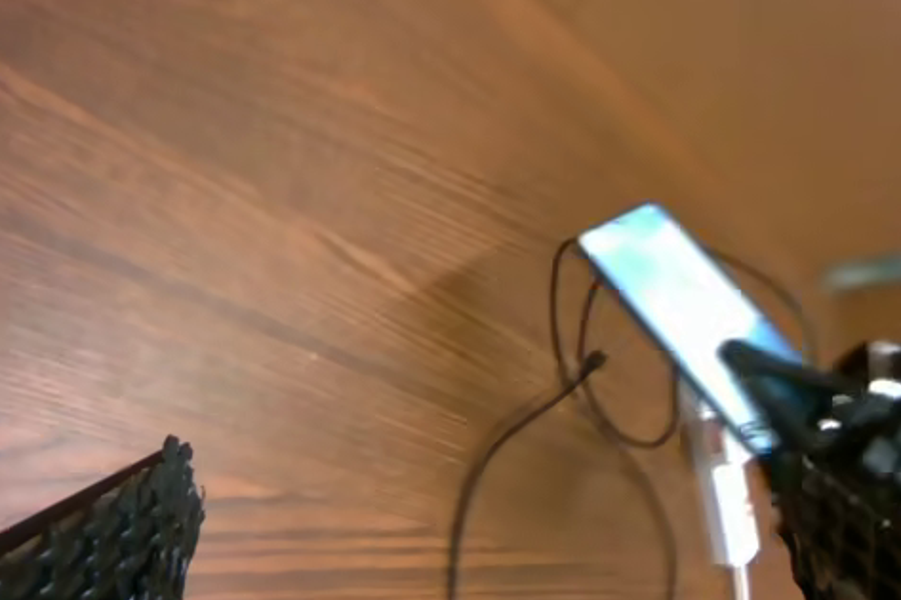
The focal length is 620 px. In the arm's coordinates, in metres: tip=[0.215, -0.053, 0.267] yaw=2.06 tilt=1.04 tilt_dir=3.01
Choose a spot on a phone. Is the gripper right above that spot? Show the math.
Phone: pixel (684, 301)
Spot straight below the gripper: (66, 470)
Gap right in the image ≈ 0.269 m
Gap up in the image ≈ 0.104 m
Image right, in the arm's axes = (cos(yaw), sin(yaw)) = (cos(2.06), sin(2.06)) = (-0.470, 0.883)
Image up, in the arm's axes = (-sin(yaw), cos(yaw)) = (-0.883, -0.470)
Move = gap right × image right + gap up × image up = 0.269 × (-0.470, 0.883) + 0.104 × (-0.883, -0.470) = (-0.218, 0.189) m
Target = tip + move = (0.215, -0.053) + (-0.218, 0.189) = (-0.003, 0.136) m
Distance to move = √((-0.218)² + 0.189²) = 0.289 m
Lined up (within 0.02 m)? 0.289 ≥ 0.02, so no
